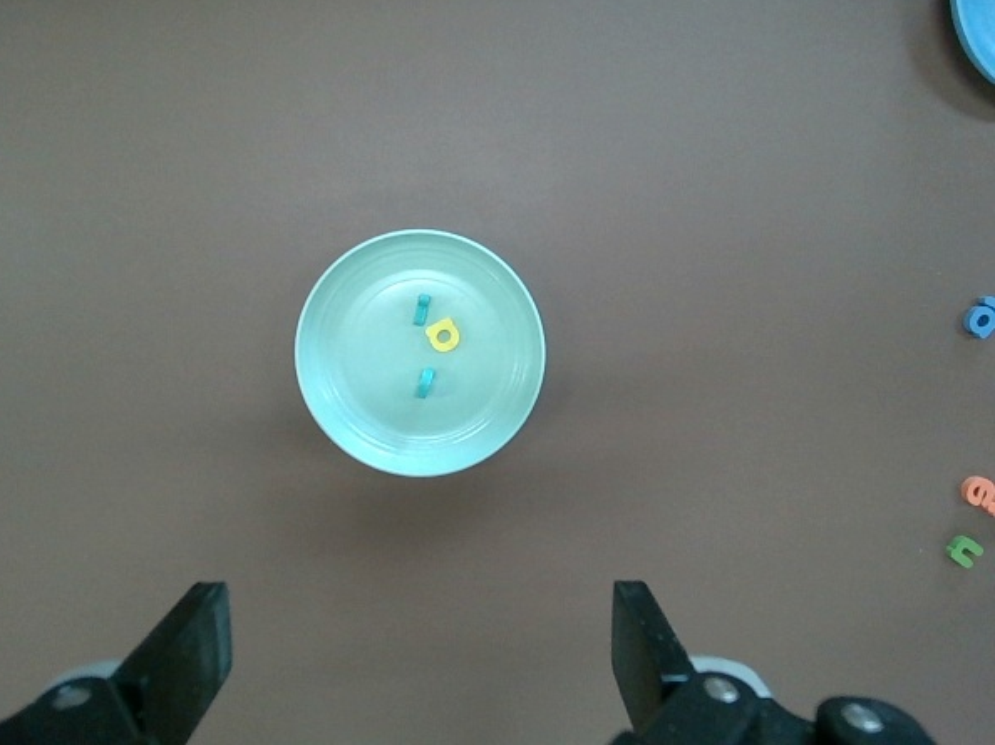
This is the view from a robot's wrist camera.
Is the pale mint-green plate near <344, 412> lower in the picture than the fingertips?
no
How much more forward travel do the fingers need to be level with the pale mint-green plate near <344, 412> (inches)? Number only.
14.4
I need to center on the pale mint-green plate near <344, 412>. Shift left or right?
left
